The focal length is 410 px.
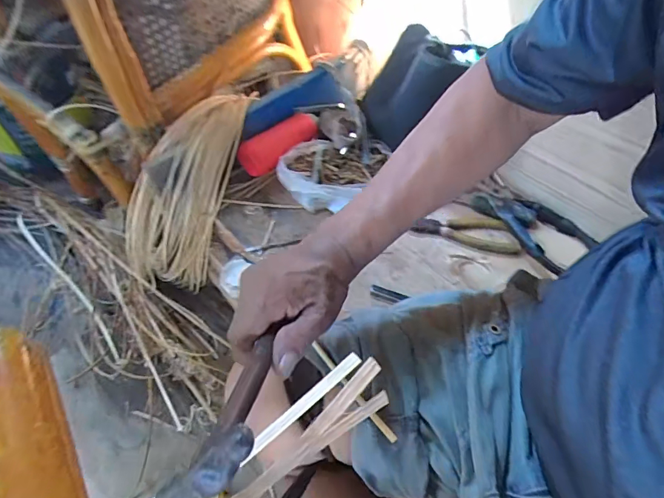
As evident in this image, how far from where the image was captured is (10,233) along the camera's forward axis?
37.16 inches

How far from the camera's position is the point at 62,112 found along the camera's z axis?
60.4 cm

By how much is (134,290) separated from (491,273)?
653 millimetres

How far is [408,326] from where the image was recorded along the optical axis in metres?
0.39

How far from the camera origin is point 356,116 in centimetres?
65.9

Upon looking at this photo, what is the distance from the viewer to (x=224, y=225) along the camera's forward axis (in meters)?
0.61

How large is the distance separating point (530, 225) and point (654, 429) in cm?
44.1

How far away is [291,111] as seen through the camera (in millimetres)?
686

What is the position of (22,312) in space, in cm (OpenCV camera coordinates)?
(-66.1, 13.7, 88.1)

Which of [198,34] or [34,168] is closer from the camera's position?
[198,34]

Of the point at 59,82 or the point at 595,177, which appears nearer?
the point at 595,177

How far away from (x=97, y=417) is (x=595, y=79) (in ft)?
2.82

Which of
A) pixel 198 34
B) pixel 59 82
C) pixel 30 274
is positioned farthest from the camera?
pixel 59 82

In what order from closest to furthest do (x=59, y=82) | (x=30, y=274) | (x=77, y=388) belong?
1. (x=77, y=388)
2. (x=30, y=274)
3. (x=59, y=82)

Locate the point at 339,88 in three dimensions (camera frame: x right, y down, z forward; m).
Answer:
(0.013, -0.271, 0.695)

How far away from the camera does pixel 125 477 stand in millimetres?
684

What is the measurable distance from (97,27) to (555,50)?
0.49 meters

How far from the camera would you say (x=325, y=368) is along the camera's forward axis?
376mm

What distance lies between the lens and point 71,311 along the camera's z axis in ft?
2.88

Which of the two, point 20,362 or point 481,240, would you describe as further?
point 481,240

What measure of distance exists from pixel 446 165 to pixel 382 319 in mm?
161

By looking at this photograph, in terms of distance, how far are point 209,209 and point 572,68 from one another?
483 mm

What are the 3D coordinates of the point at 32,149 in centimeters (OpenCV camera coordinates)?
(-76.4, -25.4, 105.2)
